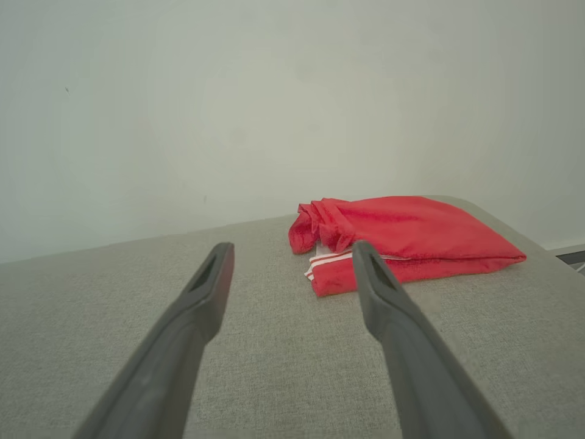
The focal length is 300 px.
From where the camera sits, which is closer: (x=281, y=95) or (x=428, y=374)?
(x=428, y=374)

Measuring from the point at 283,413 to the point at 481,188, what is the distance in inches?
24.35

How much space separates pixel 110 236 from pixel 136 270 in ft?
1.091

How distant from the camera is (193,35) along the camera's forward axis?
0.505 meters

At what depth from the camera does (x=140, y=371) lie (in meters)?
0.060

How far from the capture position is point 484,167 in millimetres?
593

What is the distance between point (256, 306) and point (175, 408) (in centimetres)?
21.2

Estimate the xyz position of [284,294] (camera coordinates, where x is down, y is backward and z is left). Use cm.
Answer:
(7.1, -27.9, 0.7)

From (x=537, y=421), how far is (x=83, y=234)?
741 mm

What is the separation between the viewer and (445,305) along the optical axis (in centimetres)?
24.3

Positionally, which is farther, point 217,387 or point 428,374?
point 217,387

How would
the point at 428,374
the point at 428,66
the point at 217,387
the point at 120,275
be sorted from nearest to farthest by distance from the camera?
the point at 428,374, the point at 217,387, the point at 120,275, the point at 428,66

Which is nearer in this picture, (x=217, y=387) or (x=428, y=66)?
(x=217, y=387)

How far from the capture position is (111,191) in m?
0.592

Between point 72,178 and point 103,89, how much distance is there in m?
0.180

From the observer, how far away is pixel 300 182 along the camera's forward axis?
1.953ft

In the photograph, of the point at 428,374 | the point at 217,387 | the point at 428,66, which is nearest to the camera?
the point at 428,374

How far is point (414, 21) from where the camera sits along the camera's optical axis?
1.633ft

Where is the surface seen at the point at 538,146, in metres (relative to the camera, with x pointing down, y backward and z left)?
(-0.147, -0.580, -0.493)

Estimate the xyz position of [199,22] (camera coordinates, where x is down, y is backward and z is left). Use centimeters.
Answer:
(-31.3, -49.9, 14.7)

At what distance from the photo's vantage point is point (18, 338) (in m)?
0.263

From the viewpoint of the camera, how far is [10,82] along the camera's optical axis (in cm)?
52.0

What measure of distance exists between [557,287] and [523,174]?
1.506 feet
